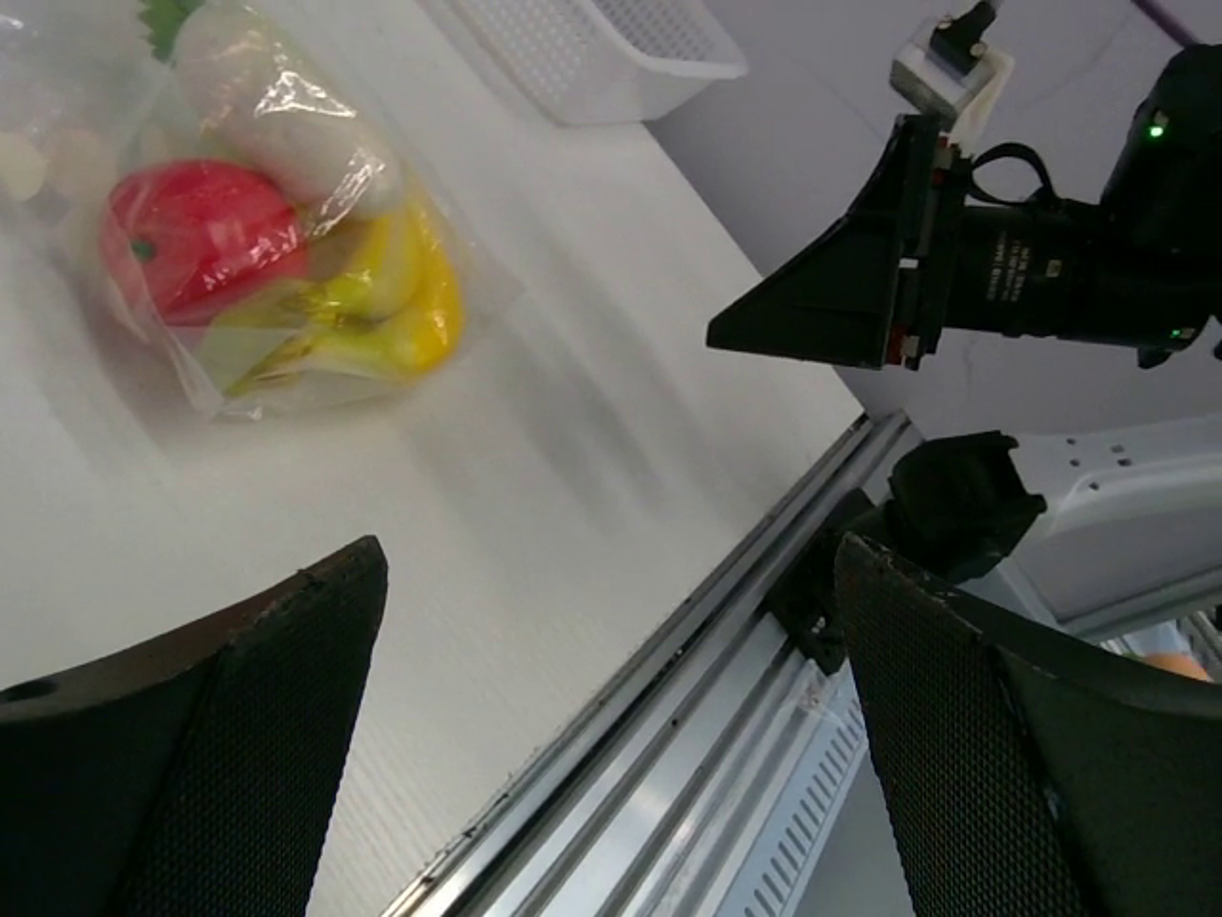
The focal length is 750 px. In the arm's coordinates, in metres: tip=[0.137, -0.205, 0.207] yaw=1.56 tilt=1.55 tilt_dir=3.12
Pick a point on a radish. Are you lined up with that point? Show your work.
Radish: at (252, 86)
Spot straight below the gripper: (291, 781)
Error right in the image ≈ -0.110 m
Error up in the image ≈ 0.232 m
Image right, in the arm's axes = (cos(yaw), sin(yaw)) = (cos(1.56), sin(1.56)) = (0.011, 1.000)
Image up, in the arm's axes = (-sin(yaw), cos(yaw)) = (-1.000, 0.011)
Move = error right × image right + error up × image up = -0.110 × (0.011, 1.000) + 0.232 × (-1.000, 0.011) = (-0.233, -0.107) m
Target = tip + move = (0.137, -0.205) + (-0.233, -0.107) = (-0.096, -0.312) m
Distance to move = √((-0.233)² + (-0.107)²) = 0.256 m
Lined up (within 0.02 m)? 0.256 ≥ 0.02, so no
